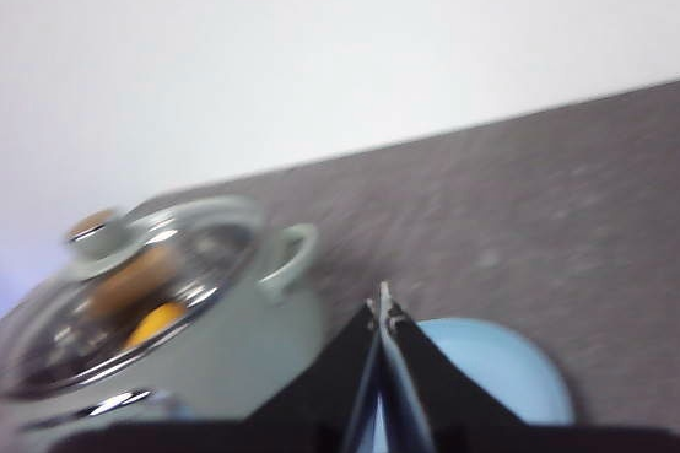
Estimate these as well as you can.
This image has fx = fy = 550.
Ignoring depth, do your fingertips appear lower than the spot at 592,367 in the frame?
No.
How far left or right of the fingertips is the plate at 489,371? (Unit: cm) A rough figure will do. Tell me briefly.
For the plate at 489,371: 8 cm right.
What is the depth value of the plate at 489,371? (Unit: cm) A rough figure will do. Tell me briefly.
About 40 cm.
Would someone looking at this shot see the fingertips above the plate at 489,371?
Yes.
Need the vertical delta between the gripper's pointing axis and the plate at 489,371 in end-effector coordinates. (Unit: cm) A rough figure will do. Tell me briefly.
The plate at 489,371 is 18 cm down.
